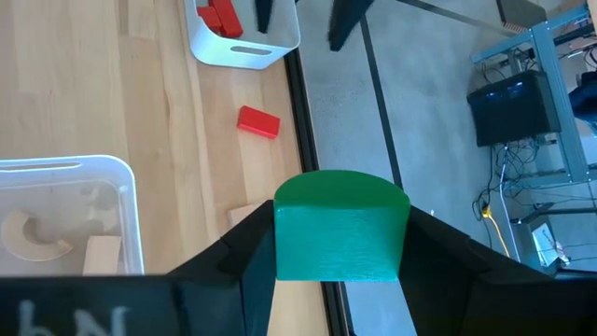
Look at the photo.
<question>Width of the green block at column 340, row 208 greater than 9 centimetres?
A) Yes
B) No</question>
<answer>B</answer>
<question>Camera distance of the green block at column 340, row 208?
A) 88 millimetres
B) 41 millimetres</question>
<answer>A</answer>
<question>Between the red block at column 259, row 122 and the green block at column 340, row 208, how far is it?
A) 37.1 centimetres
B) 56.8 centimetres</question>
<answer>A</answer>
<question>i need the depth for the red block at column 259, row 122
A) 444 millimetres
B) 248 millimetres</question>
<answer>A</answer>
